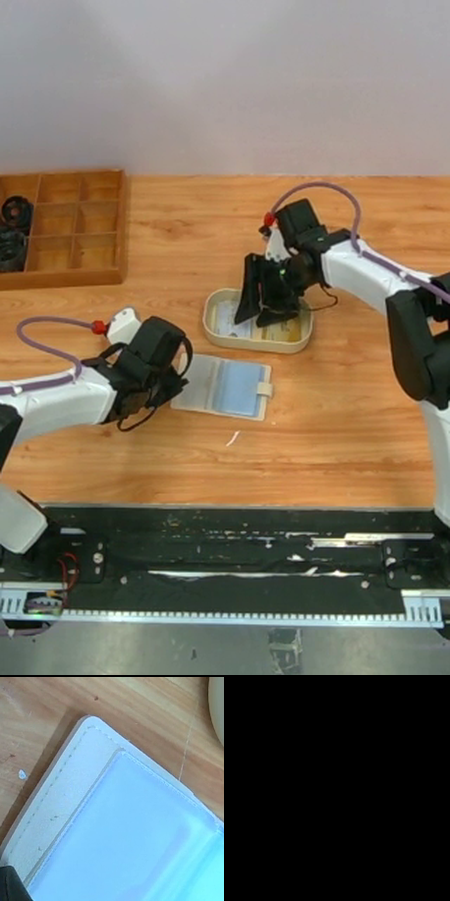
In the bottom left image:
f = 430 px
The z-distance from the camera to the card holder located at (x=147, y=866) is 19.1 centimetres.
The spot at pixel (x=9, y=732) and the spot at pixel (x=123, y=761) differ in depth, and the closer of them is the spot at pixel (x=9, y=732).
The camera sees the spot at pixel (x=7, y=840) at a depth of 14.7 centimetres.
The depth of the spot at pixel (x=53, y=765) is 15.1 centimetres.
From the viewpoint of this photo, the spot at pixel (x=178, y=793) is 19.1 centimetres away.
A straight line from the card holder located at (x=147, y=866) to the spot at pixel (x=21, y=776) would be 7.5 centimetres long.
